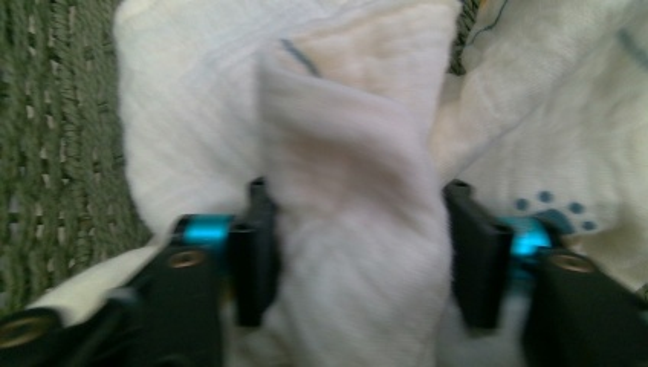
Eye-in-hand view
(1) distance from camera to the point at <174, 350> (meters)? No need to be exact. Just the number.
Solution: 0.05
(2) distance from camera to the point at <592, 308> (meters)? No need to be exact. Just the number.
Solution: 0.06
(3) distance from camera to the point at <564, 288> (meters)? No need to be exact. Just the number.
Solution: 0.06
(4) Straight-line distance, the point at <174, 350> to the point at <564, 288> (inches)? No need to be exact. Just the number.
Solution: 3
